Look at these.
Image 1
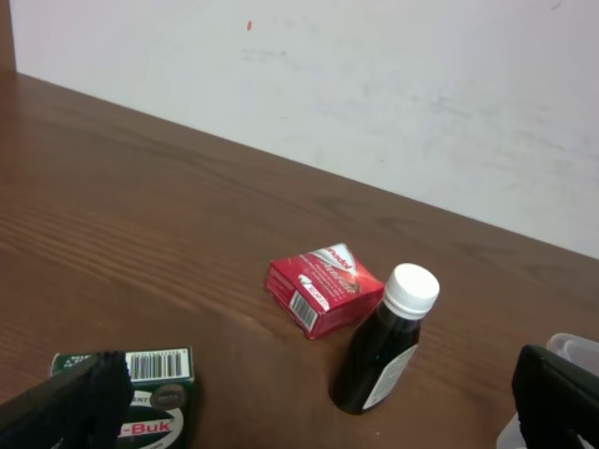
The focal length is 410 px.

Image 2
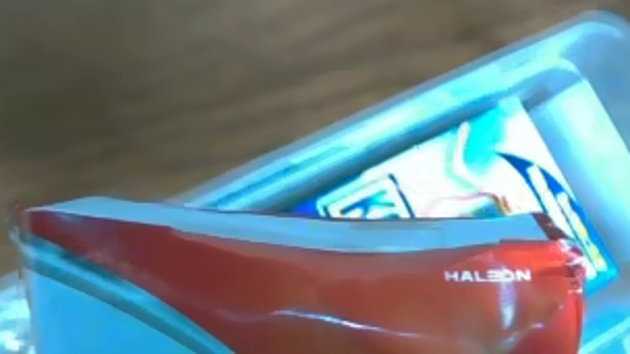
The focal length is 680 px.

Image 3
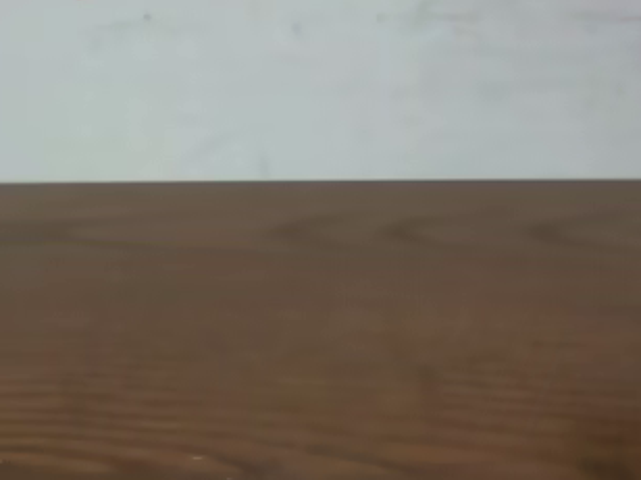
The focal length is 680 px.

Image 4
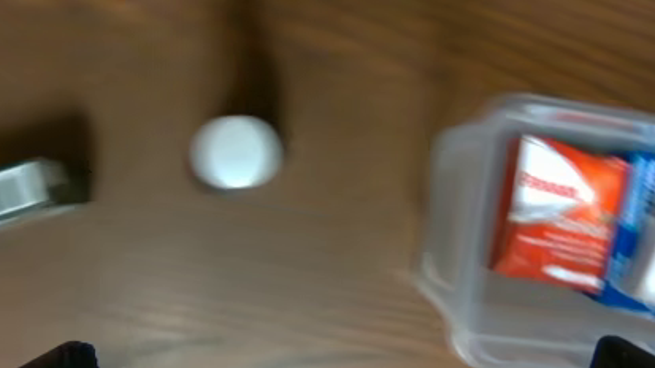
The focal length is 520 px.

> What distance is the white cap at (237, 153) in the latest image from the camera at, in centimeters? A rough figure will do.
Approximately 26cm
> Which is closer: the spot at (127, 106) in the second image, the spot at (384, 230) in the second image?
The spot at (384, 230) in the second image
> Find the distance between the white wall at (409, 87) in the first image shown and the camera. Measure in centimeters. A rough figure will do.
Approximately 56cm
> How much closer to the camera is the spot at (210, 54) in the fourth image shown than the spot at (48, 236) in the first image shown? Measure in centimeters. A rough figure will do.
5cm
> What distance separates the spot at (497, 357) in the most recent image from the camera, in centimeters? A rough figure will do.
Approximately 35cm
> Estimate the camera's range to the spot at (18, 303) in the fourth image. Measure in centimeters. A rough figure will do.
Approximately 30cm
